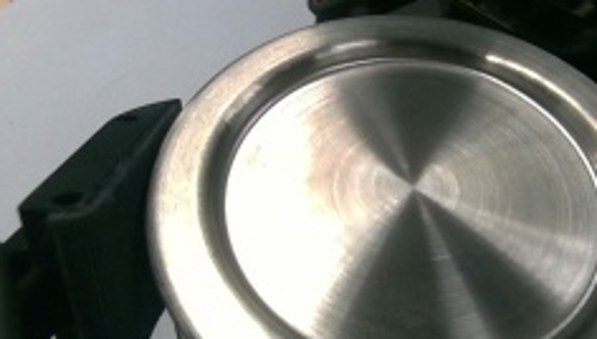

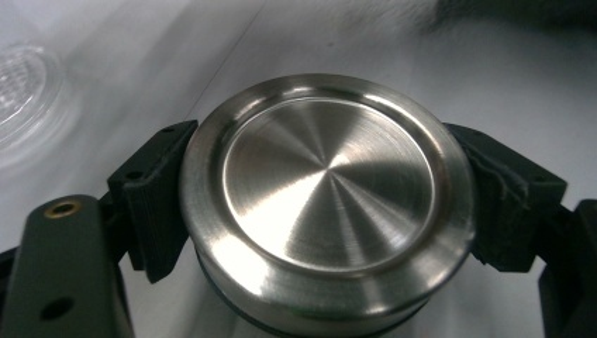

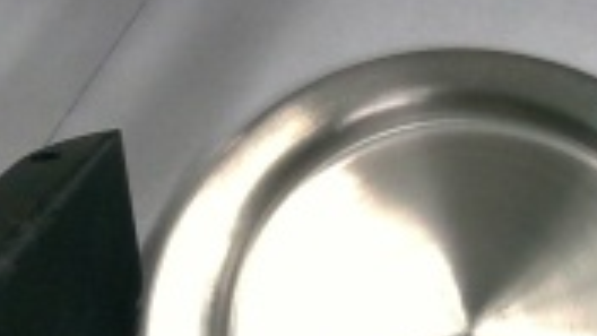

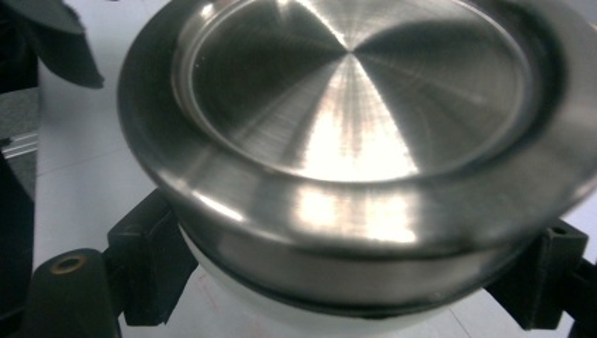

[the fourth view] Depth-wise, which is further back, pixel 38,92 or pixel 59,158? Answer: Pixel 38,92.
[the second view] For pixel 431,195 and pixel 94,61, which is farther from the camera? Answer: Pixel 94,61.
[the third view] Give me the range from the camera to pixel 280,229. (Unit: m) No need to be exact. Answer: Around 0.08 meters.
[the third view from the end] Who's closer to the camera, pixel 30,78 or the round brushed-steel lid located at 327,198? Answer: The round brushed-steel lid located at 327,198.
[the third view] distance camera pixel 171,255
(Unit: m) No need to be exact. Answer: Around 0.08 meters.
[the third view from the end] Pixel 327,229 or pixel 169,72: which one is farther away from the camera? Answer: Pixel 169,72.
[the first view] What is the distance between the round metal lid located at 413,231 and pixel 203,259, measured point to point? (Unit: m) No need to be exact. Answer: Around 0.03 meters.
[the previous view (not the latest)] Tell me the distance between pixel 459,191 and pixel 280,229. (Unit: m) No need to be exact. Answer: Around 0.02 meters.
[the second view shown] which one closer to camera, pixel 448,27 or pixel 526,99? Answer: Pixel 526,99.
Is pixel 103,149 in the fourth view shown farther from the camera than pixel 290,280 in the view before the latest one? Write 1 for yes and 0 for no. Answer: 1
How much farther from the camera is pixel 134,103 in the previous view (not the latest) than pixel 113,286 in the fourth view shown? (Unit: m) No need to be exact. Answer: 0.06 meters.
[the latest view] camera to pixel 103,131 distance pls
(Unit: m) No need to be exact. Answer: Around 0.23 meters.
